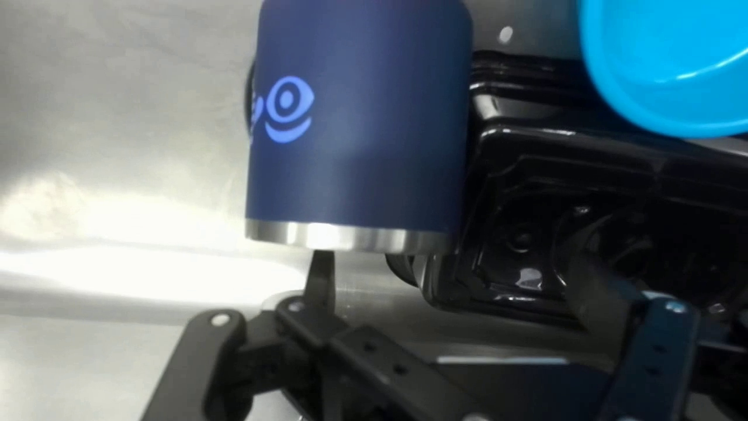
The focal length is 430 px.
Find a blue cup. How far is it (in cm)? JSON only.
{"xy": [362, 134], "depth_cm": 13.9}
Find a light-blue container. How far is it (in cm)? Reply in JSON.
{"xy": [672, 58], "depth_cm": 20.8}
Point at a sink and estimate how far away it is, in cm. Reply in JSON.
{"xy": [141, 158], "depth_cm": 23.7}
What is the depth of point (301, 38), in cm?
14.1
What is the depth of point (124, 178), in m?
0.244
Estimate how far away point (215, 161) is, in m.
0.238
